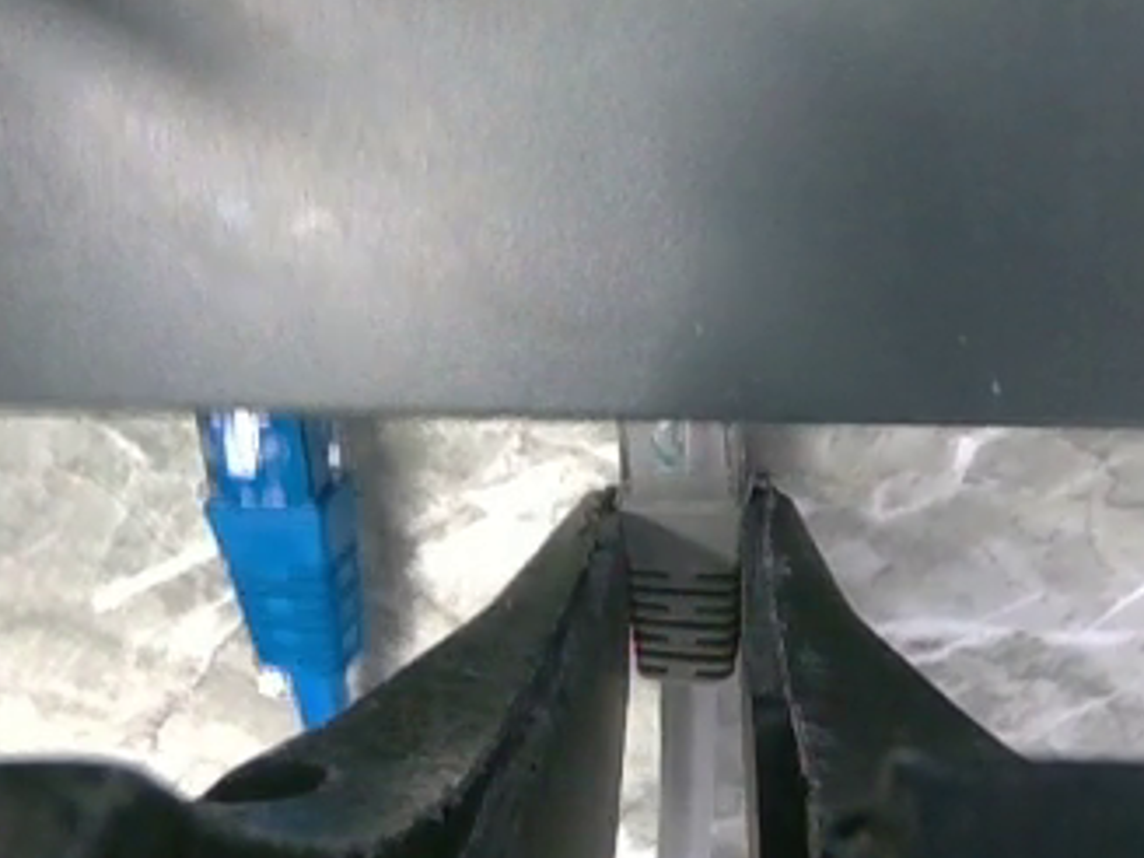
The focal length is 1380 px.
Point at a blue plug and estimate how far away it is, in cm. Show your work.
Position in the image: (281, 569)
Edges: (229, 571), (362, 563)
Size in pixels = sqrt((362 - 229)**2 + (571 - 563)**2) = 133 px
Real size ~ 1.4 cm
Distance from the camera = focal length * real size / size in pixels = 1380 * 1.4 / 133 = 14.5 cm
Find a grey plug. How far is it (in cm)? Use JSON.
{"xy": [683, 586], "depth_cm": 14.5}
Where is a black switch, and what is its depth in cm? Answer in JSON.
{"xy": [673, 43], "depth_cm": 11.2}
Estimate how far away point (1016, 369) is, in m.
0.119
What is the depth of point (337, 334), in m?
0.123
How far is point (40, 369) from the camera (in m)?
0.127
